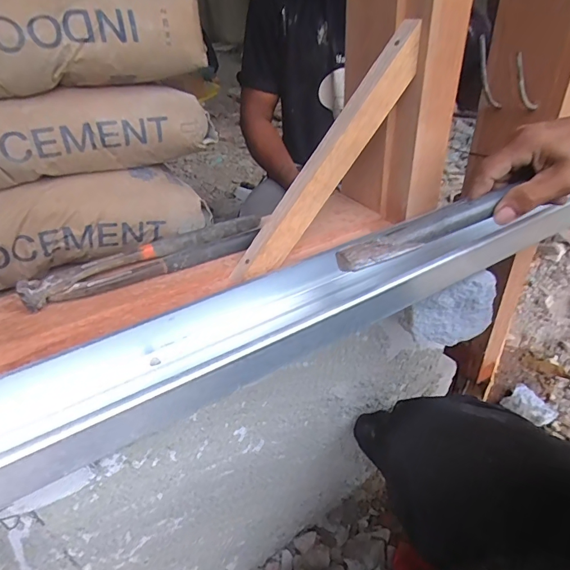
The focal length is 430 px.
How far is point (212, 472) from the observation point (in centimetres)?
47.9

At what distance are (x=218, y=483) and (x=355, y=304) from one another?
0.299 metres

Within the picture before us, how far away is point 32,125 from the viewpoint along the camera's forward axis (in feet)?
1.995

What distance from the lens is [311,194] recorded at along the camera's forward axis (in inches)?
14.54

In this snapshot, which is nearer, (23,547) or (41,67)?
(23,547)

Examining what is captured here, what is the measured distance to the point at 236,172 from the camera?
2.025m

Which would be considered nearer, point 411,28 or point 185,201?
point 411,28

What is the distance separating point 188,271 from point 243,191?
1.401m

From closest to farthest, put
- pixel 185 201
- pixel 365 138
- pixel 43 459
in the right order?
pixel 43 459 < pixel 365 138 < pixel 185 201

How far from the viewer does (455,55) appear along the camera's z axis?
354 mm

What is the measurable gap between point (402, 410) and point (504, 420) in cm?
11.1

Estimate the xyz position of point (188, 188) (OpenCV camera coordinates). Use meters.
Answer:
(-0.177, -0.176, 0.776)

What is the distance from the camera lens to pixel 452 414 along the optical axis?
1.541ft

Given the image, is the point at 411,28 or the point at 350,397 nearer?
the point at 411,28

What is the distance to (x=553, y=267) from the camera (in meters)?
1.224

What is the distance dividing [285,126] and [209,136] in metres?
0.303

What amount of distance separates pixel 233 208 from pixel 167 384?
1405 millimetres

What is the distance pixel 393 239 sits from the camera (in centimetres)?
35.2

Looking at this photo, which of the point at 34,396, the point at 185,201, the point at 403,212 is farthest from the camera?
the point at 185,201

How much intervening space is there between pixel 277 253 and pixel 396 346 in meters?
0.267

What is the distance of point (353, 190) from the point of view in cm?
46.7

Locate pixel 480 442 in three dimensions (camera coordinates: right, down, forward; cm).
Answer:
(20.5, 16.5, 44.6)

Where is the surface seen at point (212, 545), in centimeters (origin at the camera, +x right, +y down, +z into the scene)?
(-9.5, 34.4, 56.2)
